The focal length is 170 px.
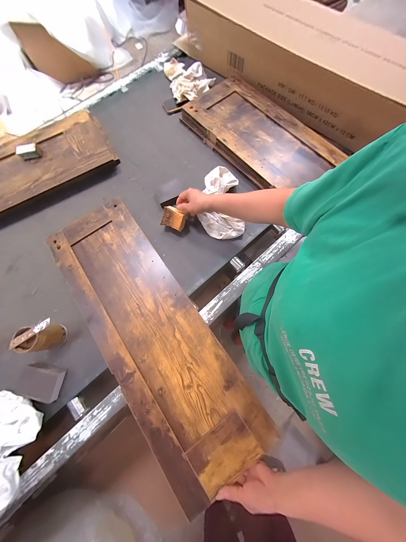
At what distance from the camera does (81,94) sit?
1.726 m

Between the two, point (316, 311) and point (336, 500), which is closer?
point (316, 311)

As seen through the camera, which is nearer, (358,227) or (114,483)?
(358,227)

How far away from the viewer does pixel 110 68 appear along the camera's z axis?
1.713 metres

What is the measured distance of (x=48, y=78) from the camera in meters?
1.599

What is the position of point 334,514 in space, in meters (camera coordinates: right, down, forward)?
(0.208, 0.385, 0.274)

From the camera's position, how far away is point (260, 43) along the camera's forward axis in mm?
583

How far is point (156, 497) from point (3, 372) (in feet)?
4.085

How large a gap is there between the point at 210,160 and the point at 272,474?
0.881 m

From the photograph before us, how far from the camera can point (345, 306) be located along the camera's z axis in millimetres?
173

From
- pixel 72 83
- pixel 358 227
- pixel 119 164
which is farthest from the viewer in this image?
pixel 72 83

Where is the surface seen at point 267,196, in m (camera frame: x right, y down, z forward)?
(0.148, -0.171, 0.395)

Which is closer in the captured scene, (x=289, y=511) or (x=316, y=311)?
(x=316, y=311)

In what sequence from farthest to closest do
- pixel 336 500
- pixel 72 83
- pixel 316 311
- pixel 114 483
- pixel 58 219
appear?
1. pixel 72 83
2. pixel 114 483
3. pixel 58 219
4. pixel 336 500
5. pixel 316 311

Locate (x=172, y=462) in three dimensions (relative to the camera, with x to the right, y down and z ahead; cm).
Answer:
(-7.1, 43.9, 39.7)

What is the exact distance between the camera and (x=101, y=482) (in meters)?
0.930

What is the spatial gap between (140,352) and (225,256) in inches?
14.48

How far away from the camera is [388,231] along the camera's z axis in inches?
6.03

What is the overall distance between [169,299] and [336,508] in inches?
19.15

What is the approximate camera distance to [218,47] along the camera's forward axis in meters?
0.781

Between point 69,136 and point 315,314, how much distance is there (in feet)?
2.967

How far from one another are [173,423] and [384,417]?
1.435 ft

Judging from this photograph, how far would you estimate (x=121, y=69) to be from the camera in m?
1.756
